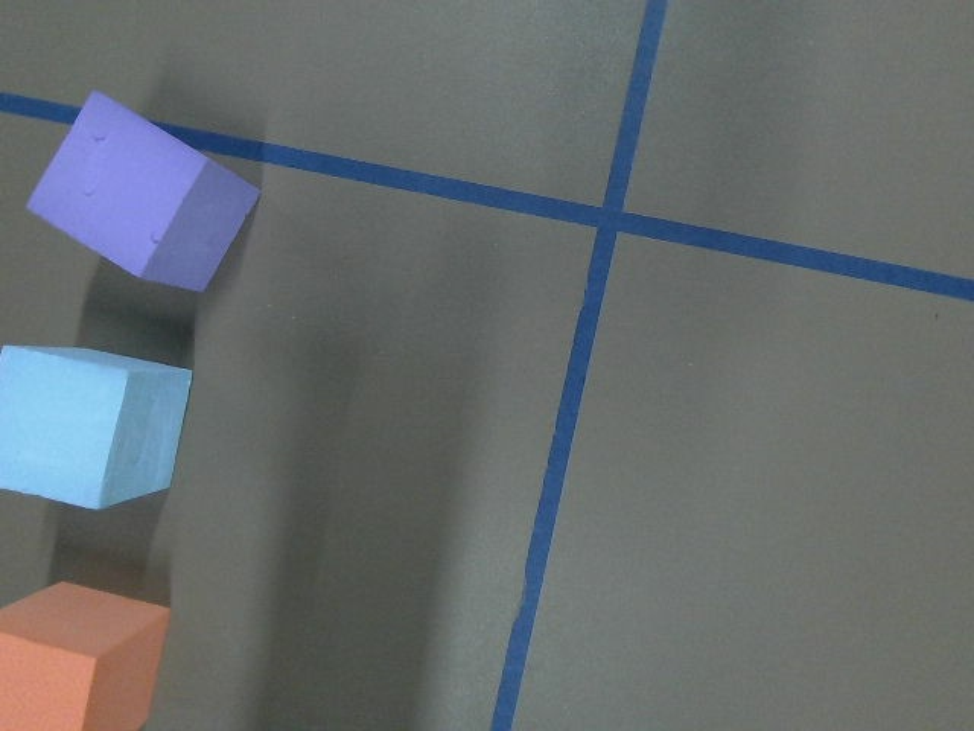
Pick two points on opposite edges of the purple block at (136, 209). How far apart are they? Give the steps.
True span ≈ 5.9 cm
Edges: (107, 258), (178, 141)
Span in pixels = √((178 − 107)² + (258 − 141)²) = 137 px
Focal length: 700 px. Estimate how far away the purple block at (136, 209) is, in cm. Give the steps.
Distance from the camera = focal length × true span / span in pixels = 700 × 5.9 / 137 = 30.1 cm
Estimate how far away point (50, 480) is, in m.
0.301
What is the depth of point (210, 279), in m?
0.362
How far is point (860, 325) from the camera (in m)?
0.344
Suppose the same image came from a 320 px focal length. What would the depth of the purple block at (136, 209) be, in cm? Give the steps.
Distance from the camera = focal length × true span / span in pixels = 320 × 5.9 / 137 = 13.8 cm
